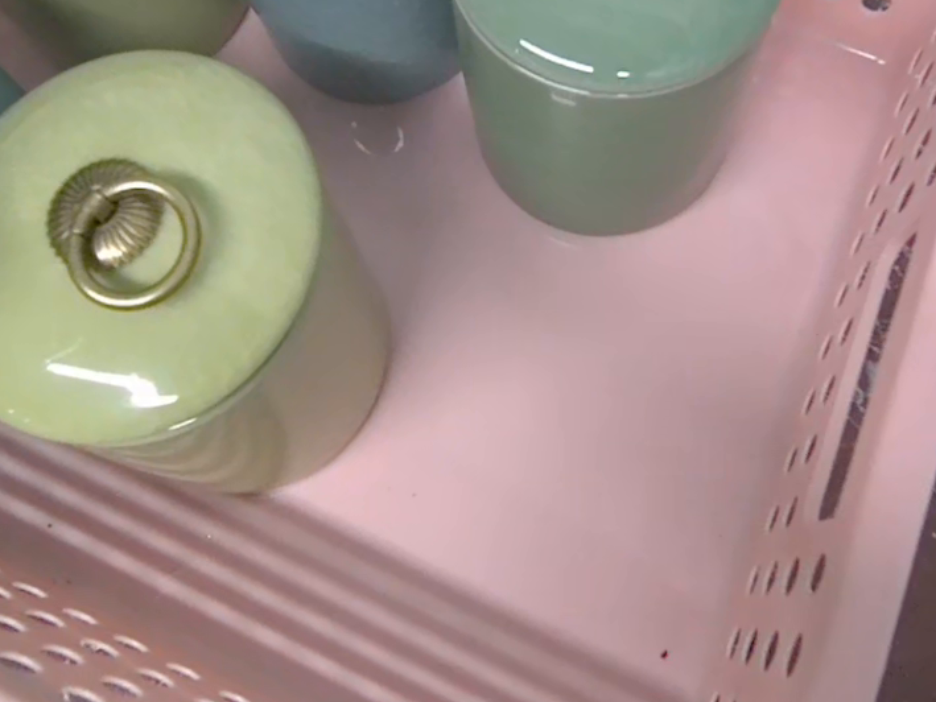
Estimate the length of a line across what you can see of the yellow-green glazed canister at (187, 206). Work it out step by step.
Real size ≈ 7.7 cm
Endpoints: (110, 455), (231, 68)
Size in the image = √((231 − 110)² + (455 − 68)²) = 405 px
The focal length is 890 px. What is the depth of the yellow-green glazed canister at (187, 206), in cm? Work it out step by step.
Distance = focal length × real size ÷ size in the image = 890 × 7.7 ÷ 405 = 16.9 cm
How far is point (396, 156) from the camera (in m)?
0.28
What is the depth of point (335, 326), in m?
0.20
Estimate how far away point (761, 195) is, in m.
0.27
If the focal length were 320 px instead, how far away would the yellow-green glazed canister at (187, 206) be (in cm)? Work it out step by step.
Distance = focal length × real size ÷ size in the image = 320 × 7.7 ÷ 405 = 6.1 cm
